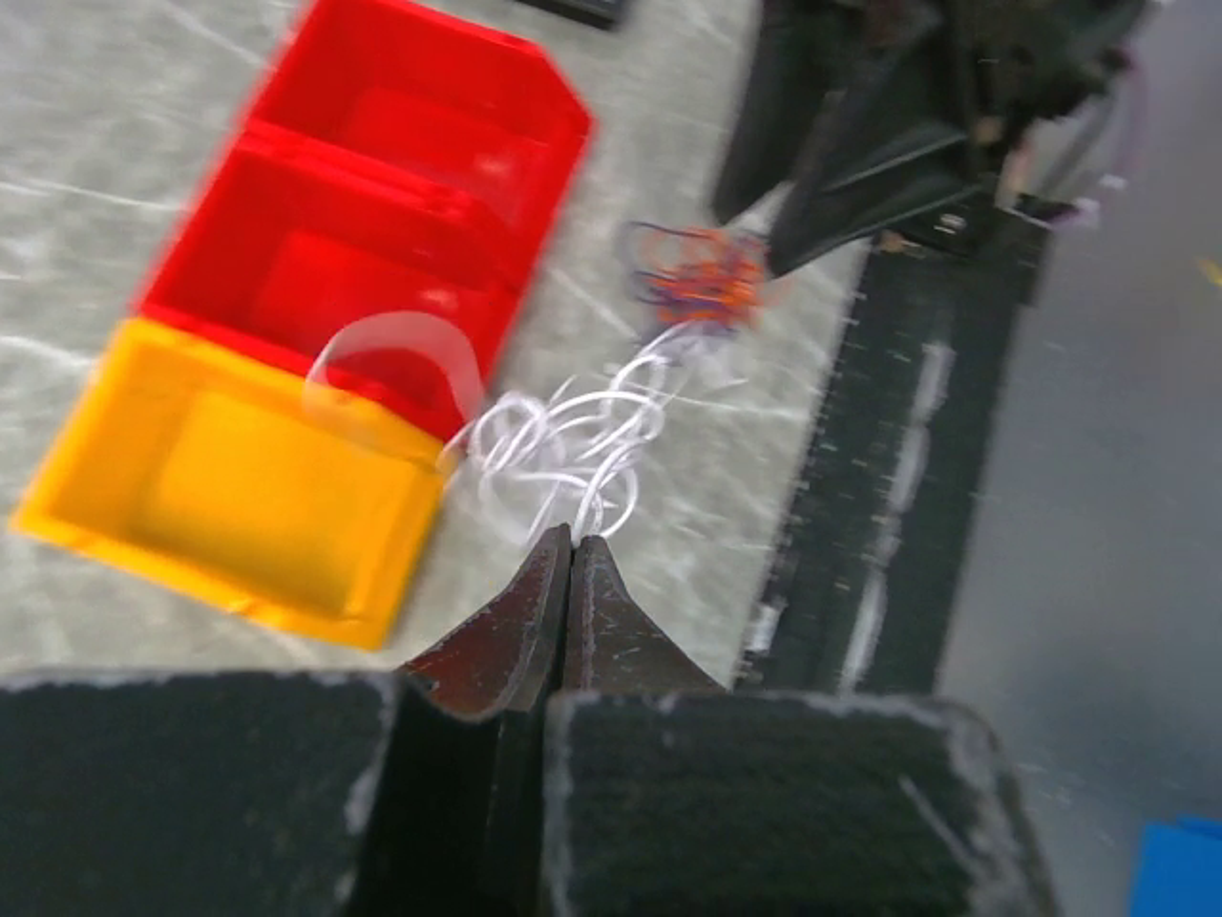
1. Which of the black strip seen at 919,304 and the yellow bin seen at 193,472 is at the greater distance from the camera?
The black strip is the more distant one.
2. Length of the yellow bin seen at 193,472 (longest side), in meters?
Probably 0.185 meters.
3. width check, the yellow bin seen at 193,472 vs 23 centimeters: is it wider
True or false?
False
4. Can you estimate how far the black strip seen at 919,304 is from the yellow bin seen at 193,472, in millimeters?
It's about 482 millimeters.
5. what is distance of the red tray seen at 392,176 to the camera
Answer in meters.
0.414 meters.
